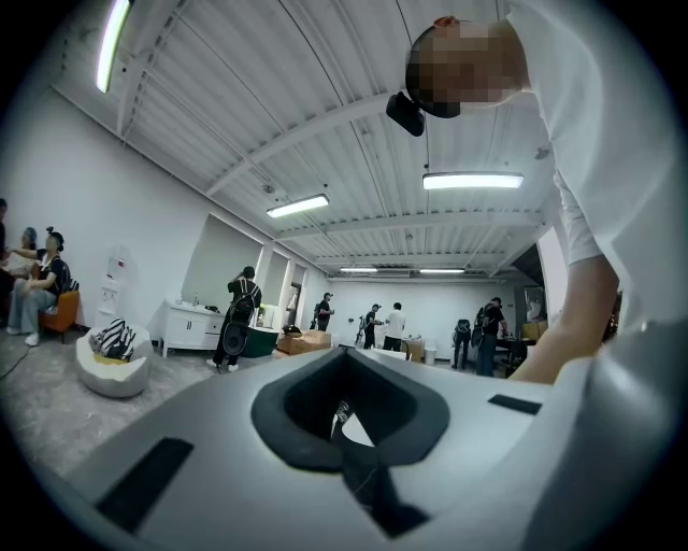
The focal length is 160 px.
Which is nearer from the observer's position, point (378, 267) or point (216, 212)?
point (216, 212)

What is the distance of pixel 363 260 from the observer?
454.9cm

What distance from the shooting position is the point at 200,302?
7.742 ft

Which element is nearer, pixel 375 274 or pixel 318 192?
pixel 318 192

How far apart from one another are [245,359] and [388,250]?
3943 mm

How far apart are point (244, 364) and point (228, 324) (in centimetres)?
90.6

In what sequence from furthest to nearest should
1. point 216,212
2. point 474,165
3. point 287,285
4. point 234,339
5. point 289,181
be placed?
point 287,285, point 216,212, point 289,181, point 234,339, point 474,165

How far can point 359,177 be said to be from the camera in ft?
6.611

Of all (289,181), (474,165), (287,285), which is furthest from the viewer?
(287,285)

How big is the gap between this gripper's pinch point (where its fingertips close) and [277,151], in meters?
2.109

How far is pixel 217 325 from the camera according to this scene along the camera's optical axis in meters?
2.247

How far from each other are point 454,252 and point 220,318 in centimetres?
510.5

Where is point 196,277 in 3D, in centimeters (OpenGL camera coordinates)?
(-262.7, -9.0, -230.9)

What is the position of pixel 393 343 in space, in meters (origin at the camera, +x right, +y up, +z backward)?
(1.178, -1.685, -3.543)

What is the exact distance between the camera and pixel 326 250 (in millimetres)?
4539

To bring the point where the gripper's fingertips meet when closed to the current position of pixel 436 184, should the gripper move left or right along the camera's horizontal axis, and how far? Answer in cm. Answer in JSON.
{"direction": "right", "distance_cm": 101.7}

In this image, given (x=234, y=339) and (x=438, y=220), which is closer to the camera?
(x=234, y=339)

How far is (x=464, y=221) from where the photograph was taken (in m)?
2.206

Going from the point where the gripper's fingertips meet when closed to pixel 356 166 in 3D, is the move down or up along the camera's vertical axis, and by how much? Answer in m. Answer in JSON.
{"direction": "up", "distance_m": 1.401}

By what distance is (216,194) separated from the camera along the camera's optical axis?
2.365 meters

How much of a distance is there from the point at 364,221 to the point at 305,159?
151.1 centimetres

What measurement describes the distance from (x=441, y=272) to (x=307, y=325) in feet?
13.894

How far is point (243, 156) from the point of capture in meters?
1.639

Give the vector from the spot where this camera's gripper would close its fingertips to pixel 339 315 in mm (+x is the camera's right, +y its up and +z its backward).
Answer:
(-157, -1366, -5046)

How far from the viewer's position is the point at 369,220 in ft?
9.523

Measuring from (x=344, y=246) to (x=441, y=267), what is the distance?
2.699 meters

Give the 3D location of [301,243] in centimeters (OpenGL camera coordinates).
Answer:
(-115.1, 77.5, -431.6)
